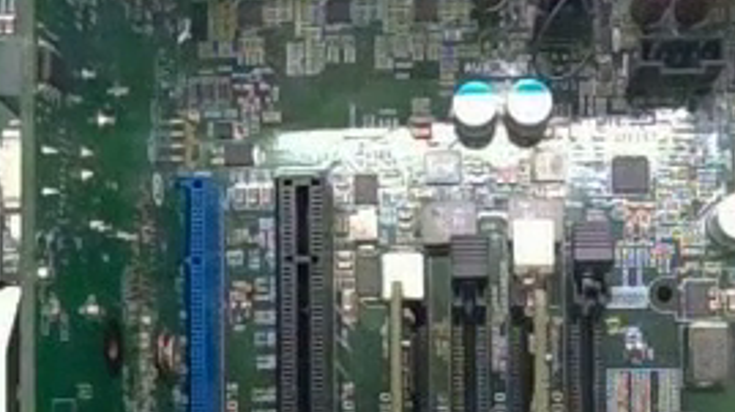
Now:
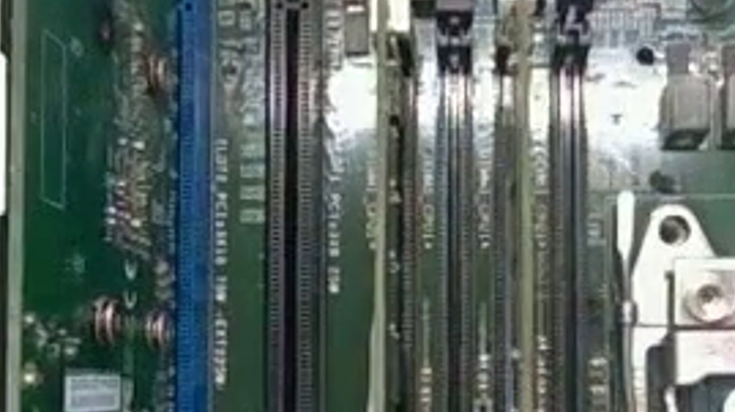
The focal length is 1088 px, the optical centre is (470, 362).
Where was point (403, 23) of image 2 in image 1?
[417, 289]
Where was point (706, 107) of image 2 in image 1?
[727, 353]
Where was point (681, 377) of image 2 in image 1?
out of view
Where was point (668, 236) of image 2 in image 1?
out of view
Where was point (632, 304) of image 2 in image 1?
out of view
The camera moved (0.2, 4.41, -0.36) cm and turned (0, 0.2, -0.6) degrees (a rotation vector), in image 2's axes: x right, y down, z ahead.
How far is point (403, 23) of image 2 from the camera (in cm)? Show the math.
Match in image 1: (417, 289)
Lens distortion: small
Without the rotation = (417, 289) rotated by (0, -0.2, 0.6) degrees = (414, 288)
Disparity in y = 288 - 23 = 265 px
Pixels from centre = 288 - 362 = -74 px
Depth = (focal length * move down - pixels from centre * move ahead) / disparity = (1088 * 4.41 - (-74) * (-0.36)) / 265 = (4798.08 - 26.64) / 265 = 4771.44 / 265 = 18.0 cm
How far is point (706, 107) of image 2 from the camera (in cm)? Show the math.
Match in image 1: (727, 353)
Lens distortion: small
Without the rotation = (727, 353) rotated by (0, -0.2, 0.6) degrees = (723, 356)
Disparity in y = 356 - 107 = 249 px
Pixels from centre = 356 - 362 = -6 px
Depth = (focal length * move down - pixels from centre * move ahead) / disparity = (1088 * 4.41 - (-6) * (-0.36)) / 249 = (4798.08 - 2.16) / 249 = 4795.92 / 249 = 19.3 cm
